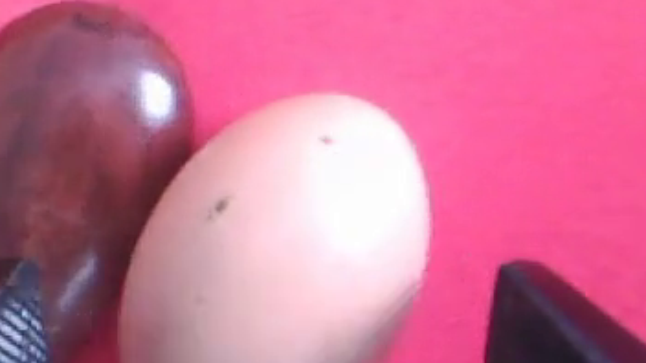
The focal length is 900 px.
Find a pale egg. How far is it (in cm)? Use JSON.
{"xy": [276, 264], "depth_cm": 11.9}
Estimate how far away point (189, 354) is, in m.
0.120
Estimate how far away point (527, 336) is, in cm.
10.4
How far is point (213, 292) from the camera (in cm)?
12.0
